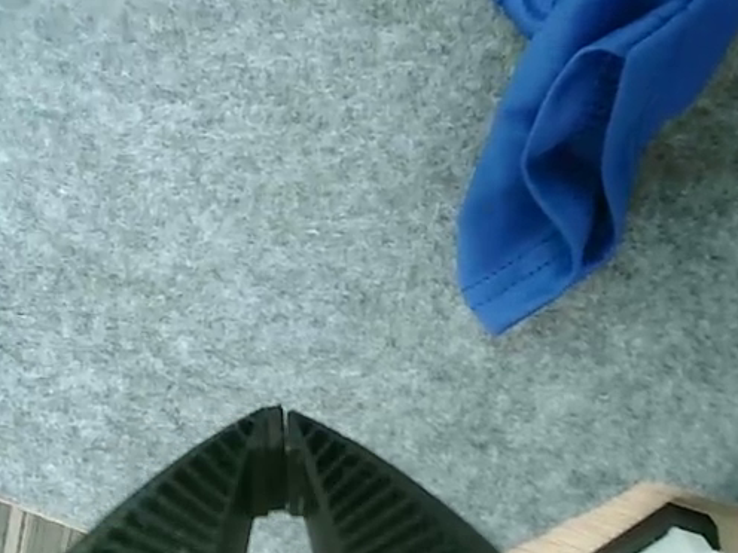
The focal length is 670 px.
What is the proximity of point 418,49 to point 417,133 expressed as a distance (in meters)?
0.023

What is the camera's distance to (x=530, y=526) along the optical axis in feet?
0.711

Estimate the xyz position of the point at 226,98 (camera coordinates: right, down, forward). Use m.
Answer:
(-0.043, -0.053, 0.203)

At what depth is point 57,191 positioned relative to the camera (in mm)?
215

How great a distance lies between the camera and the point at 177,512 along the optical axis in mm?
96

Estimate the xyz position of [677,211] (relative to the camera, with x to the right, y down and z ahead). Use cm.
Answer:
(8.5, -1.8, 19.4)

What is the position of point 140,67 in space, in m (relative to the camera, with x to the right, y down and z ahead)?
(-0.069, -0.063, 0.204)

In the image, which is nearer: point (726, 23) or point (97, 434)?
point (726, 23)

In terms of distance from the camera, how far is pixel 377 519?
0.316 feet

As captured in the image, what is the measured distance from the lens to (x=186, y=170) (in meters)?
0.208

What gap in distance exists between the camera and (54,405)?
23.0 cm

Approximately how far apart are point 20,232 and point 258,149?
8.7cm

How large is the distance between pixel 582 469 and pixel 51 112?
20.0cm

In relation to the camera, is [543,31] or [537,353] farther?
[537,353]

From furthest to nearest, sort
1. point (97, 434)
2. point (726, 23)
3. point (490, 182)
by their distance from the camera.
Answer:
point (97, 434) > point (490, 182) > point (726, 23)

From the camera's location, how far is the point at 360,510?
0.324 ft

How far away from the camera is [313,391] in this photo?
0.218 m

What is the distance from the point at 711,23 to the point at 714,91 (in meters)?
0.042

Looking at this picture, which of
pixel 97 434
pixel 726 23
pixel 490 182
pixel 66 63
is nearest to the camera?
pixel 726 23

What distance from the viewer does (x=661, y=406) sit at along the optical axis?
204mm

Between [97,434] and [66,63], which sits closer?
[66,63]

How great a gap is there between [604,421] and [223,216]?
0.133 meters
